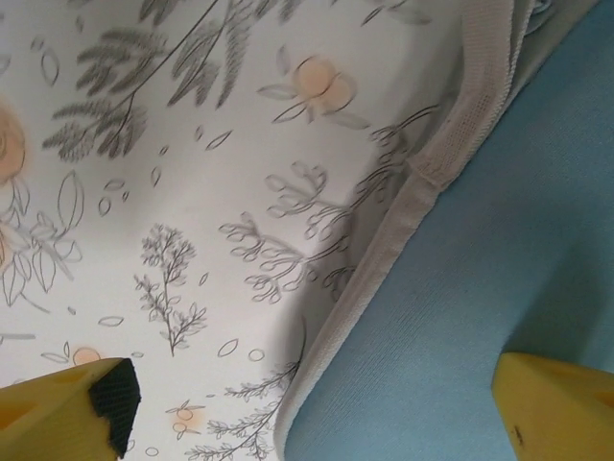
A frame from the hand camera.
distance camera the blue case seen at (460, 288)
93mm
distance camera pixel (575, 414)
67mm
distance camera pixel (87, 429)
75mm
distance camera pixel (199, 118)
109mm
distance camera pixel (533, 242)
88mm
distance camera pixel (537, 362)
82mm
